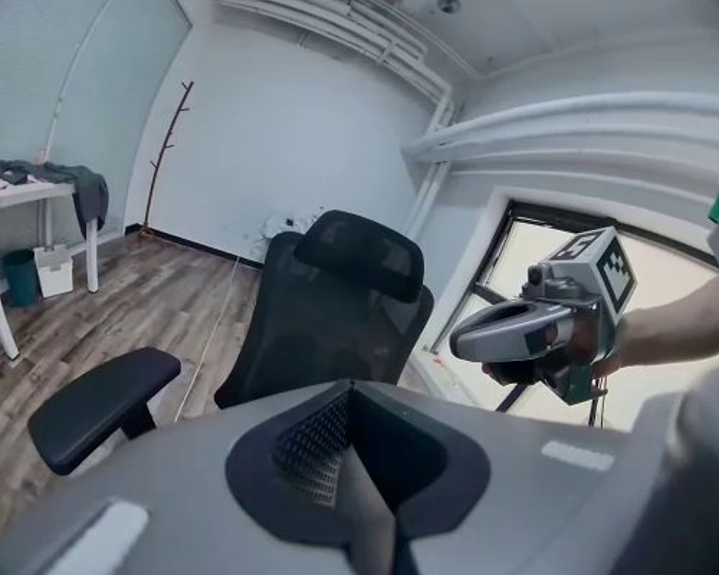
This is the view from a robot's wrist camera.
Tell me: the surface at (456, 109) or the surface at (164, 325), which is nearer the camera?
surface at (164, 325)
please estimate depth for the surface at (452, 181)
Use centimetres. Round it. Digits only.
219
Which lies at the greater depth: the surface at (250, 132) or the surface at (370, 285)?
surface at (250, 132)
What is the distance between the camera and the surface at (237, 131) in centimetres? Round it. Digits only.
174
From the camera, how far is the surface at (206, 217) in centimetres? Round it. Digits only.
200
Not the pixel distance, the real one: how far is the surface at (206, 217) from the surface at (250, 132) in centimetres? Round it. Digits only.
104
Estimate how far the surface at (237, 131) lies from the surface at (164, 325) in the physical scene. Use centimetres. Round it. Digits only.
199
